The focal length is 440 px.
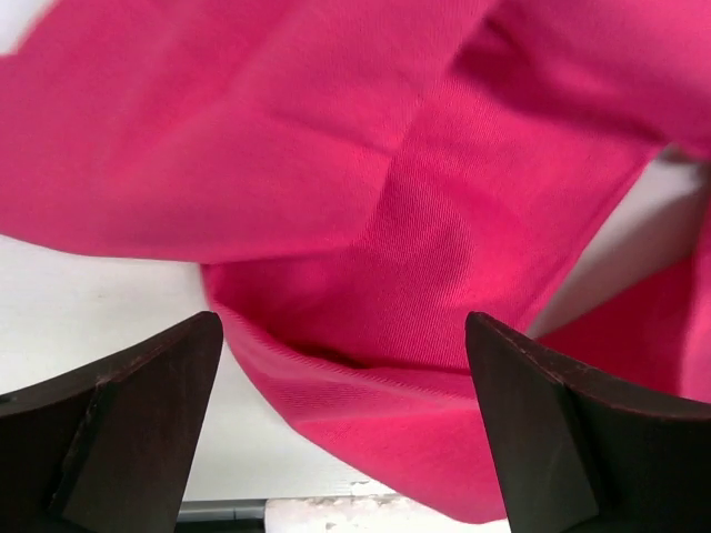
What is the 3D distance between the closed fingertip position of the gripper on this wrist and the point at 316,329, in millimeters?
108

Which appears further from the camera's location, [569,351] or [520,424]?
[569,351]

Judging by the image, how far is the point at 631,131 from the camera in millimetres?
235

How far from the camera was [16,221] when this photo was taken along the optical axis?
217 millimetres

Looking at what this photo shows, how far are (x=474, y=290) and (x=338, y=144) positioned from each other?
0.367ft

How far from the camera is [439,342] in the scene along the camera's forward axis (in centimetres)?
25.0

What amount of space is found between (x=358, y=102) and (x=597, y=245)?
179 mm

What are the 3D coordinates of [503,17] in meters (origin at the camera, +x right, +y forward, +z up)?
(0.067, 0.197, 0.117)

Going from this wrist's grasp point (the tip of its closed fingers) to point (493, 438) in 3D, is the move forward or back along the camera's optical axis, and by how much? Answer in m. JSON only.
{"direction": "back", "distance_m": 0.030}

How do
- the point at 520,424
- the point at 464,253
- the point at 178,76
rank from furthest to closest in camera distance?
the point at 464,253
the point at 178,76
the point at 520,424

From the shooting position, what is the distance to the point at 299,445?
0.987 ft

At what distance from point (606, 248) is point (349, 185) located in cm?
17.5

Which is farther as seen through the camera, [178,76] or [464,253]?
[464,253]

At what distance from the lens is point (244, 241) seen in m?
0.211

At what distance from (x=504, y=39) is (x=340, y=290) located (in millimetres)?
152

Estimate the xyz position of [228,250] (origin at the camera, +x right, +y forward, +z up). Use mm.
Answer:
(-64, 214, 11)

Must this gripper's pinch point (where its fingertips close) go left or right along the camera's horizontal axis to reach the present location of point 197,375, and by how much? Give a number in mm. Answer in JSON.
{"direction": "left", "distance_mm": 41}

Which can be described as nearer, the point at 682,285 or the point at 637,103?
the point at 637,103

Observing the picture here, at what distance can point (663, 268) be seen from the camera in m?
0.280

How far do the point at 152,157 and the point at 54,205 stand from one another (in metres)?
0.059

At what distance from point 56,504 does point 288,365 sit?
15.3cm

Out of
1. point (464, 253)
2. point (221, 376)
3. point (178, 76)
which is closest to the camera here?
point (178, 76)

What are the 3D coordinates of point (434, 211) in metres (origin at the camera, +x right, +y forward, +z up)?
(0.041, 0.235, 0.033)

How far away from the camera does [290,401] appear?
0.819 feet

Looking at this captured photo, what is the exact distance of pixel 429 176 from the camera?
23.3 cm

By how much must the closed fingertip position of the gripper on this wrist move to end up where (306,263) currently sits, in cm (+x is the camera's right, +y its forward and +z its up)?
(-2.3, 9.1, 2.1)

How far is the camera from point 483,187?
0.238 meters
